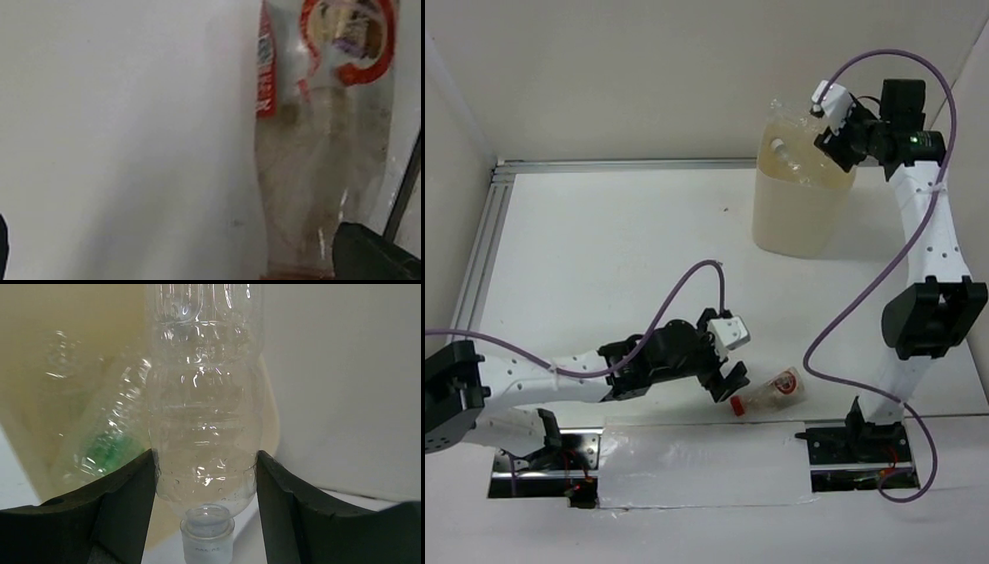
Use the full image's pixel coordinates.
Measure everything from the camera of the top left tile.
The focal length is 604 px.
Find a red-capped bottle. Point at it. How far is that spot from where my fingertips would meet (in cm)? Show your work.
Where the fingertips would meet: pixel (166, 235), depth: about 14.9 cm
Red-capped bottle: pixel (322, 134), depth: about 24.5 cm
Ahead = object depth - fingertip depth = 24.5 - 14.9 = 9.6 cm
Right of the fingertips: about 5.9 cm
Down from the fingertips: about -3.0 cm
Total distance = sqrt(ahead^2 + right^2 + down^2) = sqrt(9.6^2 + 5.9^2 + (-3.0)^2) = 11.7 cm
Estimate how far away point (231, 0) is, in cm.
29.1
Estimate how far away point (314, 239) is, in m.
0.242
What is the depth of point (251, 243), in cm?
26.3
